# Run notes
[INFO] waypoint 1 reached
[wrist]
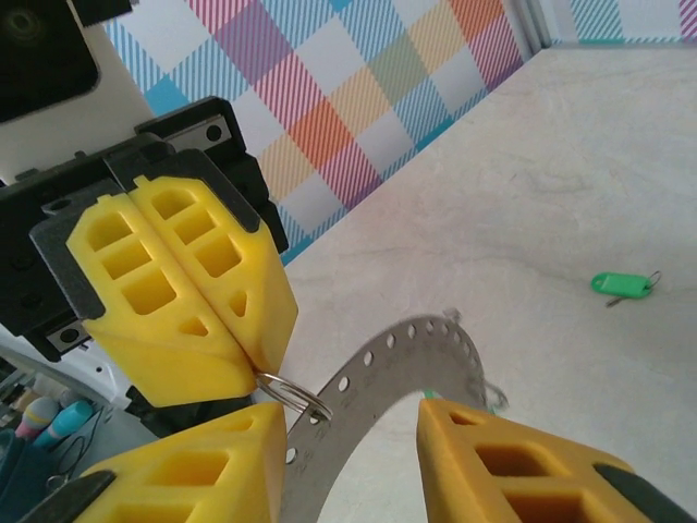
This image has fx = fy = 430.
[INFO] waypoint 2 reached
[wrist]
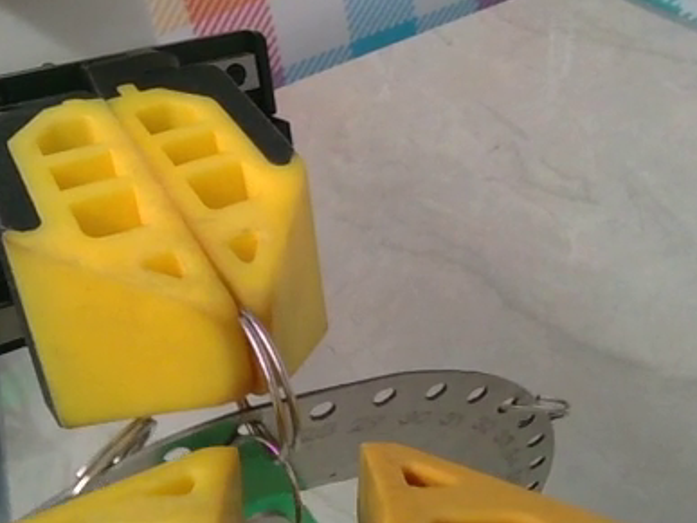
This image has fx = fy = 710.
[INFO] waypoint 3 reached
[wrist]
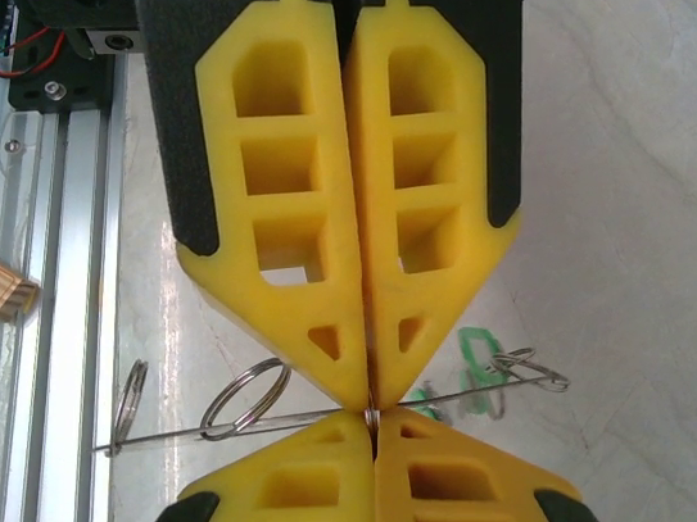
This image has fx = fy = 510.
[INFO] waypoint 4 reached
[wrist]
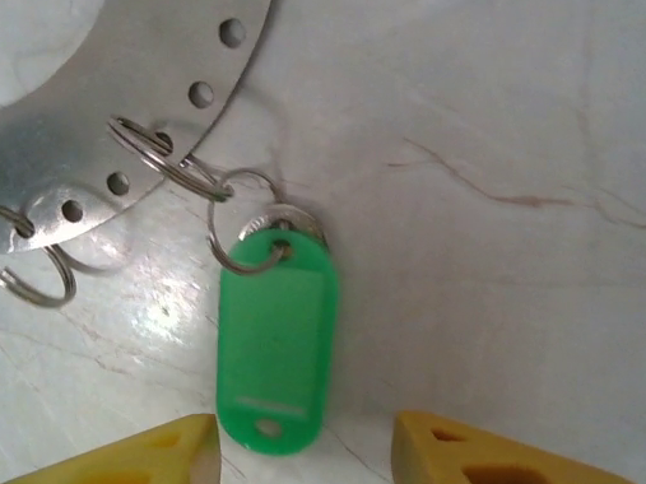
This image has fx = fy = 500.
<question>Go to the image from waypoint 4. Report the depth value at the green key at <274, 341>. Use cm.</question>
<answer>9.5 centimeters</answer>
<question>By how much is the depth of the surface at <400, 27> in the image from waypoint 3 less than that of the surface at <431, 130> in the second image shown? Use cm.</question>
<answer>58.1 centimeters</answer>
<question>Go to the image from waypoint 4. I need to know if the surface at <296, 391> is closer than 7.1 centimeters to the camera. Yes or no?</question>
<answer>no</answer>
